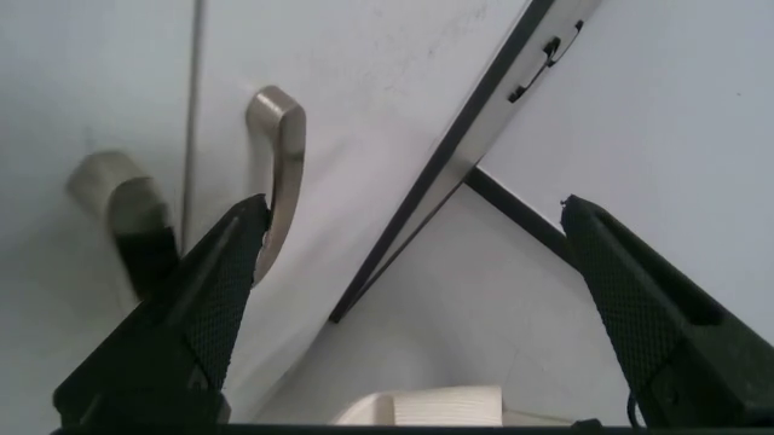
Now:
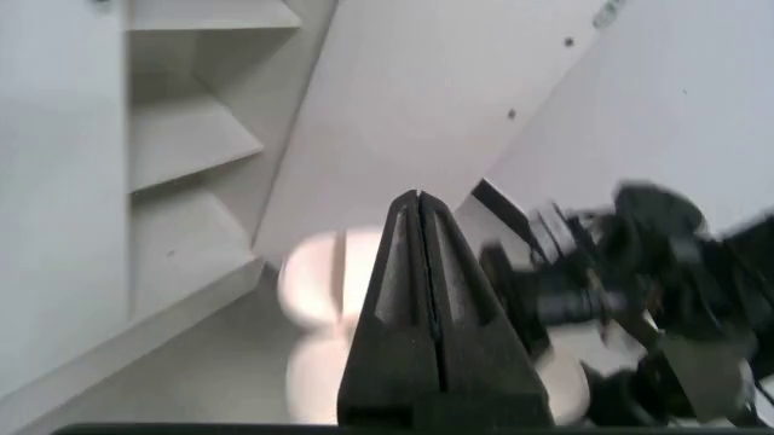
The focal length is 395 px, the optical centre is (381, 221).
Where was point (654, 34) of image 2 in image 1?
[699, 22]
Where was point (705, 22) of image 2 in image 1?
[763, 6]
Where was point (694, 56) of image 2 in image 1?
[746, 46]
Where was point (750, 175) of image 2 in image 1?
out of view
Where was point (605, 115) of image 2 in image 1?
[636, 113]
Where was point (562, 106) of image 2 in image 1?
[587, 105]
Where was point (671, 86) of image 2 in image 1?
[716, 80]
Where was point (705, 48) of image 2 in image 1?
[760, 37]
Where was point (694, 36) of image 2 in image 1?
[748, 24]
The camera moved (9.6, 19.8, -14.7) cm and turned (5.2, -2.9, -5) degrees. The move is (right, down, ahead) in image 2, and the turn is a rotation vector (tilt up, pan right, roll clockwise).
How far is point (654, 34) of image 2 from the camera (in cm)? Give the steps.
In image 1: (699, 22)
Lens distortion: too large to triangulate
Depth ≈ 109.6 cm
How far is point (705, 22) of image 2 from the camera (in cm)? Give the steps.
In image 1: (763, 6)
Lens distortion: too large to triangulate
Depth ≈ 102.5 cm
